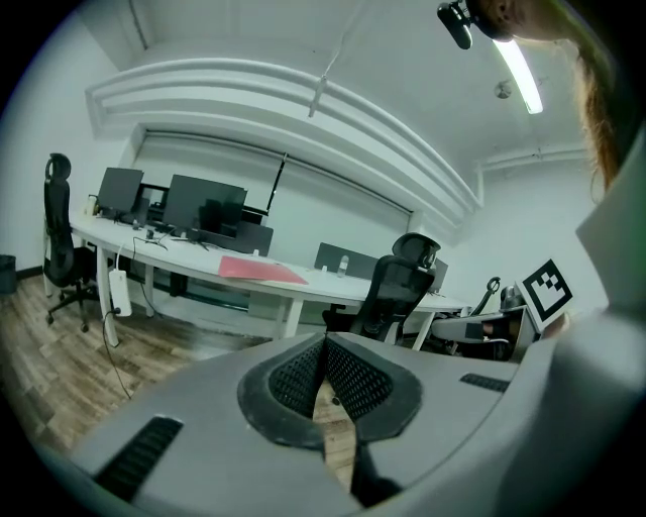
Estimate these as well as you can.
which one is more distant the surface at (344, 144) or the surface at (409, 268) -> the surface at (344, 144)
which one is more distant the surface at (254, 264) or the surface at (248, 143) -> the surface at (248, 143)
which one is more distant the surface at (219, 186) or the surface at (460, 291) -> the surface at (460, 291)
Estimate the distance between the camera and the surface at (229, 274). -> approx. 576 millimetres
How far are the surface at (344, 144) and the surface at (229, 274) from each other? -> approx. 1489 millimetres
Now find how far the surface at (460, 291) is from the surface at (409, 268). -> approx. 2063 millimetres
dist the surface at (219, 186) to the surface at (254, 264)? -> approx. 601 millimetres
